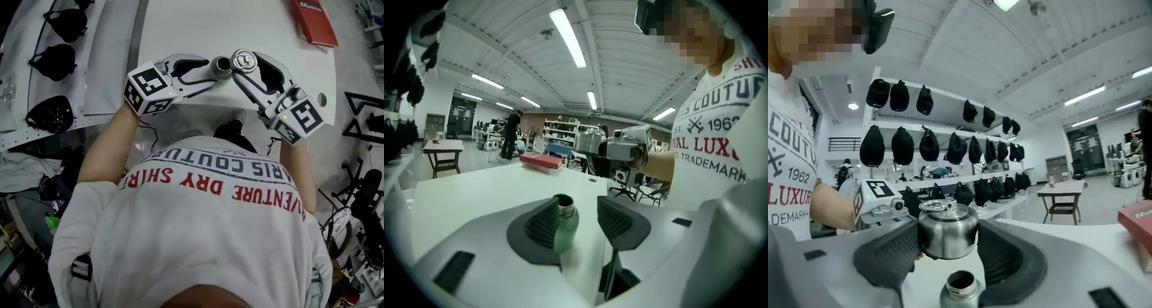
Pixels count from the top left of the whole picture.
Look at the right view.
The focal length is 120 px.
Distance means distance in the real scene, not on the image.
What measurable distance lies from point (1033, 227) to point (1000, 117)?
1.574m

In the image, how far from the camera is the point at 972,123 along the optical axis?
1.824 m

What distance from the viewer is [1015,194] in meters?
1.606

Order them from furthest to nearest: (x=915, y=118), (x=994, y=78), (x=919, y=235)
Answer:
(x=994, y=78) > (x=915, y=118) > (x=919, y=235)

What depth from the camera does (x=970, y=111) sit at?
113.1cm

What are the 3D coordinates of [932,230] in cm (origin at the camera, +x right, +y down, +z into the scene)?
(-2.4, 6.6, 8.7)

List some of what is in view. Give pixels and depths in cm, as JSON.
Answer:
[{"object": "steel lid", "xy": [951, 212], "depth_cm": 9.6}]

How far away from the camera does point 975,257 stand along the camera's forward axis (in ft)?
0.961

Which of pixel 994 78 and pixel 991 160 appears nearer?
pixel 991 160

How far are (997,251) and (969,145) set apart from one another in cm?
115.9

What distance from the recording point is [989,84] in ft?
7.835

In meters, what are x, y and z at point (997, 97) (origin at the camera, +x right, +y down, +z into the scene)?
(0.934, -1.421, 2.721)

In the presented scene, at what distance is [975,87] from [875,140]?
2505 mm

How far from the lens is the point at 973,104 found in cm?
127.6

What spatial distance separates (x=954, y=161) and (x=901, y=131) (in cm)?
46.4

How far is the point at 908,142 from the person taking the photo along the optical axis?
2.176 ft

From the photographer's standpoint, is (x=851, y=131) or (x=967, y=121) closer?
(x=967, y=121)

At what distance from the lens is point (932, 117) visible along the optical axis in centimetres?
147.1
